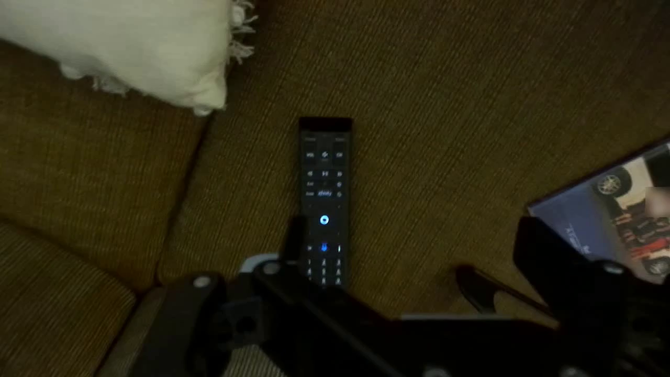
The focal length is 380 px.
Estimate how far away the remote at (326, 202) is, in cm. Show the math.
Real size ≈ 4.5 cm
Edges: (299, 201), (349, 203)
Size in the image = sqrt((349 - 299)^2 + (203 - 201)^2) = 50 px
Distance from the camera = focal length * real size / size in the image = 380 * 4.5 / 50 = 34.2 cm
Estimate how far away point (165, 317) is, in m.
0.093
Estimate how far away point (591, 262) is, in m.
0.121
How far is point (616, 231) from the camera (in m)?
0.354
